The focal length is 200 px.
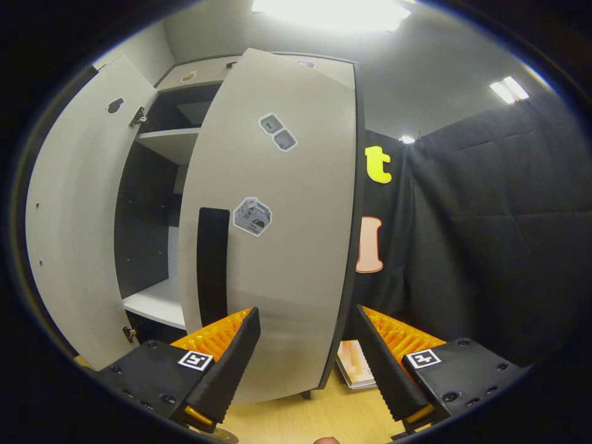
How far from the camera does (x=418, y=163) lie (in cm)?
100.1

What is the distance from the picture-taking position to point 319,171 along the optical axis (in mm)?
308

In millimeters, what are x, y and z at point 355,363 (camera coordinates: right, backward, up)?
(195, -466, -537)

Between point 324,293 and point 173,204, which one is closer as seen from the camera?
point 324,293

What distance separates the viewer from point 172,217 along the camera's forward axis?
58.8 cm

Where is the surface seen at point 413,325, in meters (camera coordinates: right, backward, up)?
(0.627, -0.767, -0.628)

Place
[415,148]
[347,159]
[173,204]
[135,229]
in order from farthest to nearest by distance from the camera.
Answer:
1. [415,148]
2. [173,204]
3. [135,229]
4. [347,159]

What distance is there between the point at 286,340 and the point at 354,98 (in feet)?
1.87

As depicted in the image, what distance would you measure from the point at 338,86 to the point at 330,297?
19.46 inches

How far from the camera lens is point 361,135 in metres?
0.33

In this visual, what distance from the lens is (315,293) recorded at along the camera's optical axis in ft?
1.01

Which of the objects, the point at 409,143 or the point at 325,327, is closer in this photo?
the point at 325,327

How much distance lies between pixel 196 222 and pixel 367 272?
33.97 inches

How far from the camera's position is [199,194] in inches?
10.54

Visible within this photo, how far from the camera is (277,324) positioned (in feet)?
0.96

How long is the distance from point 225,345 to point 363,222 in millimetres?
916

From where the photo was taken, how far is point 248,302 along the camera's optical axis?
28.3 centimetres

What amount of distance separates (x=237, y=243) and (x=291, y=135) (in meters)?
0.22

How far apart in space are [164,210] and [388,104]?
1382 millimetres

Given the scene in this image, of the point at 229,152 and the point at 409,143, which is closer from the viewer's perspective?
the point at 229,152

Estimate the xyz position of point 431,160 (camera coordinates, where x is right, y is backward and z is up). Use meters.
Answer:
(0.793, -0.888, 0.421)

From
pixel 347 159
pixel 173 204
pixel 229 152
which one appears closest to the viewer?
pixel 229 152

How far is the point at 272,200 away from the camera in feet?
0.96
